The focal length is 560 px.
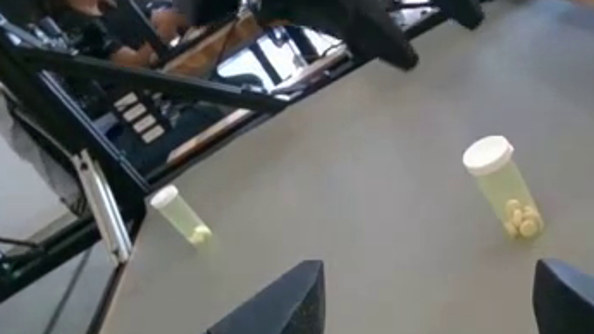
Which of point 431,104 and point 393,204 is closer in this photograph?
point 393,204

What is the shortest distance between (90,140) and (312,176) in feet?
1.049

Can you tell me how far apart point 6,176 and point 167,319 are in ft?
10.504

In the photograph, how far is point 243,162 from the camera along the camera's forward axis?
0.663 meters

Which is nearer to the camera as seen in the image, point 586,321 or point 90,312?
point 586,321

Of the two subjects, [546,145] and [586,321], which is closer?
[586,321]

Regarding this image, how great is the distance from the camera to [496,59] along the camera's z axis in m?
0.505

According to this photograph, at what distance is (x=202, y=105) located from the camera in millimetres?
833

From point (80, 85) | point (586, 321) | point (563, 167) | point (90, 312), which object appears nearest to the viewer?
point (586, 321)

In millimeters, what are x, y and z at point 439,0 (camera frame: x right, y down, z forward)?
(72, -83, 278)

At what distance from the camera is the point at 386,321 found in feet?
1.036

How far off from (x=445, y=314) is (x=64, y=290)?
61.8 centimetres

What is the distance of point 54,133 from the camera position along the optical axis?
0.710 metres

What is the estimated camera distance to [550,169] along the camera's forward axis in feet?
1.098

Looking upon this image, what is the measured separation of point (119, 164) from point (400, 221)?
17.57 inches

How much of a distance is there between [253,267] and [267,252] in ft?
0.056

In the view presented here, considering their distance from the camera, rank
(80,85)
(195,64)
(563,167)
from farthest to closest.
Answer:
(195,64), (80,85), (563,167)

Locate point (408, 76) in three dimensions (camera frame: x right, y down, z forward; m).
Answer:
(0.119, -0.095, 0.589)

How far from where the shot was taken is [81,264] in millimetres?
801

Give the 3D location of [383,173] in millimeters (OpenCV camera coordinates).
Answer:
(71, 5, 456)

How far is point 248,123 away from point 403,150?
32.9 cm

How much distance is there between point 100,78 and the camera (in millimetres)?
683

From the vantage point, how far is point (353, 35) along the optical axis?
255 millimetres
